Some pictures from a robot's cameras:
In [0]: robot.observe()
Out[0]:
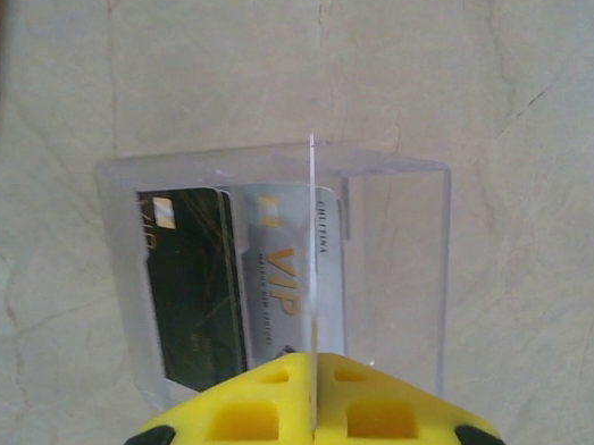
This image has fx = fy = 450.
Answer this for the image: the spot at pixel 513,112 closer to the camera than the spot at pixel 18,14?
No
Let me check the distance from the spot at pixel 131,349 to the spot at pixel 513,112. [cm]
21.0 cm
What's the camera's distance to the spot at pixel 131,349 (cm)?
20.0 cm
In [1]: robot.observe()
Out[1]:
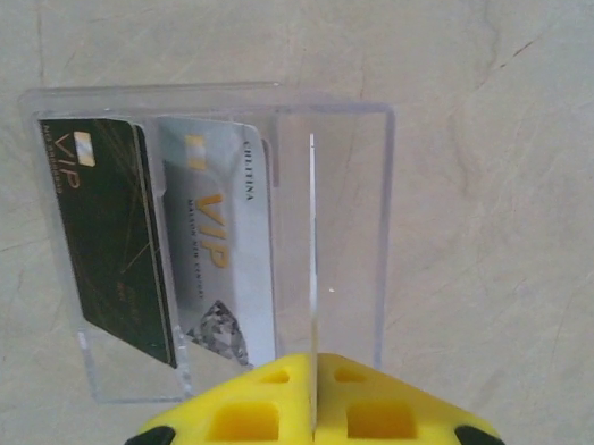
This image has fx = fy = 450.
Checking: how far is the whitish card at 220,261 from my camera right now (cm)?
15.2 cm
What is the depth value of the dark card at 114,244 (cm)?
14.6 cm
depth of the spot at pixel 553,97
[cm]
20.2 cm
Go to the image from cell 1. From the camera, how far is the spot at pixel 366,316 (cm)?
22.6 cm
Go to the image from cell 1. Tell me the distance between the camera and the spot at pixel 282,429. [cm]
6.4 cm
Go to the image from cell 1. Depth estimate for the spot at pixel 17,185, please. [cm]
17.1 cm
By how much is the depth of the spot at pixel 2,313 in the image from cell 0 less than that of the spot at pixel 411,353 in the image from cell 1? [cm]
5.8 cm
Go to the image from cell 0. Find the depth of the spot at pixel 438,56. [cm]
19.6 cm
